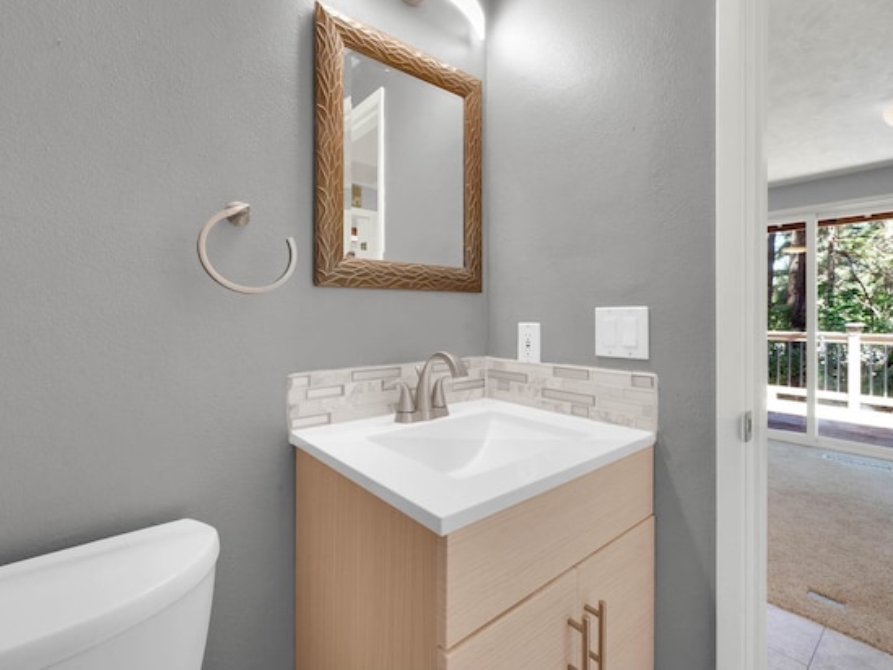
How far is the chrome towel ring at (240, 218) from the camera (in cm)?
84.3
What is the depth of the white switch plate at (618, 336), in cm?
101.3
